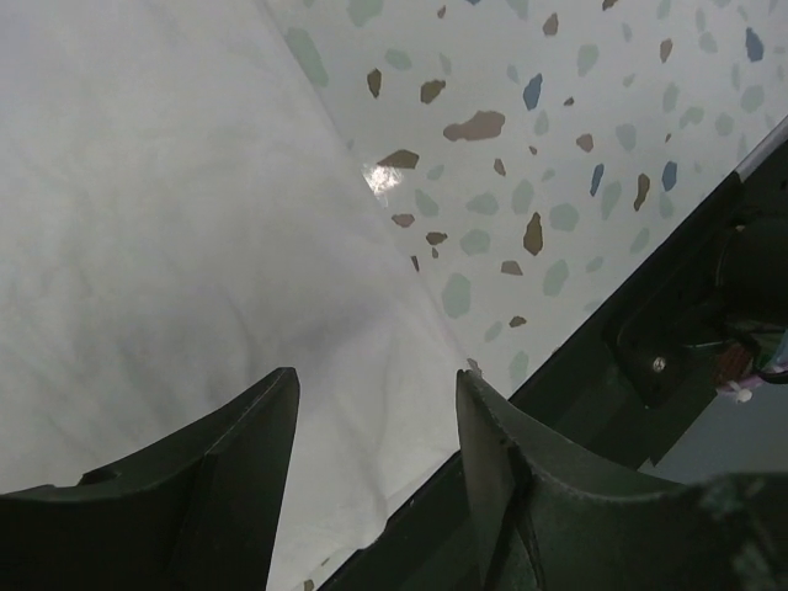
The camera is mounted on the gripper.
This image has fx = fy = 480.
How far should the end effector advance along its axis to be level with the white cloth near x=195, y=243? Round it.
-> 5 cm
How far to the left or right of where the gripper is pointing is the white cloth?
(A) right 7 cm (B) left 7 cm
-> (B)
